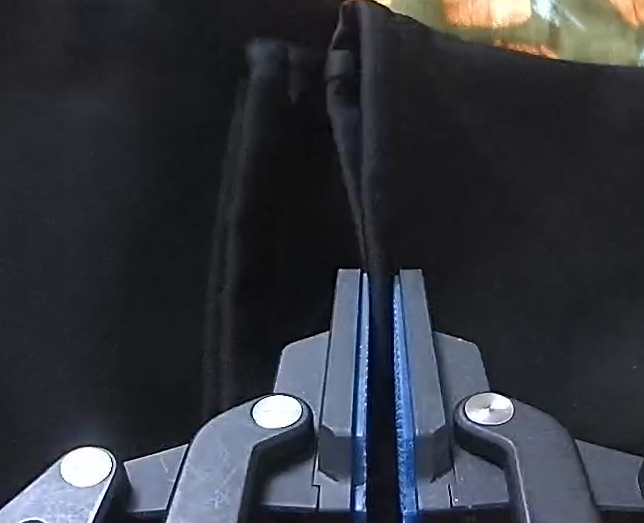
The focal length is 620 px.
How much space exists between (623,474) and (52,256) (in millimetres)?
142

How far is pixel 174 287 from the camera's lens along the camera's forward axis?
0.161 m

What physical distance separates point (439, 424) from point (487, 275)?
9.1 centimetres

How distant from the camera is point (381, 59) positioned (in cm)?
16.6

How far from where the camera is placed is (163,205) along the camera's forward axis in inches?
6.52

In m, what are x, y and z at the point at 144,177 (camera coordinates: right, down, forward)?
(-0.049, -0.022, 0.166)

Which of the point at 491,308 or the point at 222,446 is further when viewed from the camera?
the point at 491,308

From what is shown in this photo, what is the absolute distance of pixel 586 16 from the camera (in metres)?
0.234

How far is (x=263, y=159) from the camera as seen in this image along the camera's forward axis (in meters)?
0.169

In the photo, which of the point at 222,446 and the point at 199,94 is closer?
the point at 222,446

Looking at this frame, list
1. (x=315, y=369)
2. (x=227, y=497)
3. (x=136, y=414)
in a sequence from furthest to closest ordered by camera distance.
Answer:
(x=136, y=414)
(x=315, y=369)
(x=227, y=497)

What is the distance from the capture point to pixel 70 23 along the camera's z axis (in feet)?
0.569

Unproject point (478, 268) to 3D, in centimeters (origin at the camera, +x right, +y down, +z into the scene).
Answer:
(4.2, 0.3, 16.4)

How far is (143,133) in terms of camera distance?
0.553 feet

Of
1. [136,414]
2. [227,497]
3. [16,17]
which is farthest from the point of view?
[16,17]

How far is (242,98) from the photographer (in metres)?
0.178

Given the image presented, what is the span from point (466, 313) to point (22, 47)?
6.10 inches

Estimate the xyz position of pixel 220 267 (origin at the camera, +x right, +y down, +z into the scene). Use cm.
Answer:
(-2.7, 0.2, 16.5)

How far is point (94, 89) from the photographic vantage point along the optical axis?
0.557 feet

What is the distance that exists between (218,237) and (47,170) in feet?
0.174

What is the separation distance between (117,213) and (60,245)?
0.060 feet

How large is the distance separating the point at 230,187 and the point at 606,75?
12.6 centimetres

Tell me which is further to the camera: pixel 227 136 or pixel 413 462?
pixel 227 136
